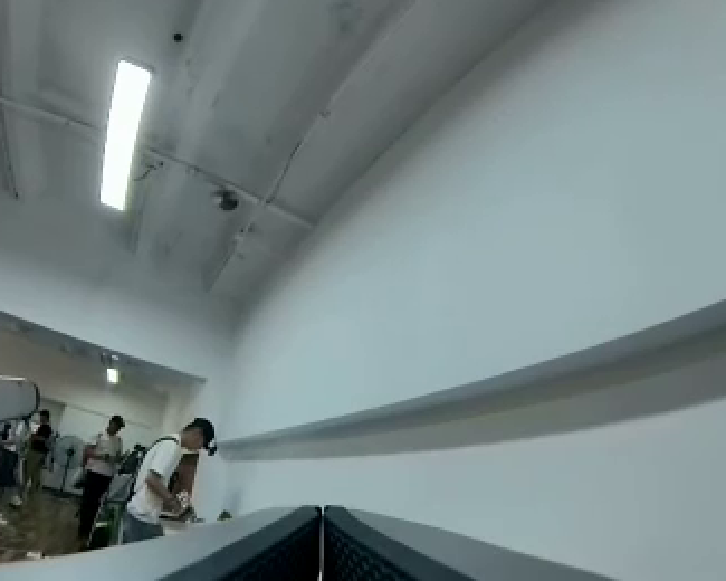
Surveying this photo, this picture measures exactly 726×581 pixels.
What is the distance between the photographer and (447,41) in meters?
1.514

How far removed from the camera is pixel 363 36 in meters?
1.684

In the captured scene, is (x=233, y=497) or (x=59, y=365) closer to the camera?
(x=233, y=497)

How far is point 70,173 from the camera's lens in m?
2.520

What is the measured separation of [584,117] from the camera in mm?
950

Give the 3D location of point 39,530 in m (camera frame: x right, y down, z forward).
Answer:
(-3.608, 2.560, 2.143)

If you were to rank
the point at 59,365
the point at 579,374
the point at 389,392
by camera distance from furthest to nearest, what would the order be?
the point at 59,365 → the point at 389,392 → the point at 579,374

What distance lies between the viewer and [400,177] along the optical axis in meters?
1.774

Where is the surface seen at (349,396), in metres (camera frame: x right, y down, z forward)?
(-0.053, 0.446, 1.363)

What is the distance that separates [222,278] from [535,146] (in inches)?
118.50

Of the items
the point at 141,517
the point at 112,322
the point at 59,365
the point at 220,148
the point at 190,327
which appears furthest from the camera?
the point at 59,365

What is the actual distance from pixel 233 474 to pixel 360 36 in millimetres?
3266

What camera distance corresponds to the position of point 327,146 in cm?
205.9

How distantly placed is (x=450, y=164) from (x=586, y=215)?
0.739 m

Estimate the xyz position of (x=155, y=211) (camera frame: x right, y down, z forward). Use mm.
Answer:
(-1822, -758, 2672)

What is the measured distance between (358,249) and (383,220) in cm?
21.0

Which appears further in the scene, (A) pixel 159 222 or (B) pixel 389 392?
(A) pixel 159 222

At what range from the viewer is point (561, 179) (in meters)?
0.948

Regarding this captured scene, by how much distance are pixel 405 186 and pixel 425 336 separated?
87.0 centimetres

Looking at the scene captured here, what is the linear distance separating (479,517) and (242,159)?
8.405ft

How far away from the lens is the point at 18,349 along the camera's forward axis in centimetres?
409.3

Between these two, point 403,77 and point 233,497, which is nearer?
point 403,77

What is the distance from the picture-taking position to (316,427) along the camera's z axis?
1.615 meters
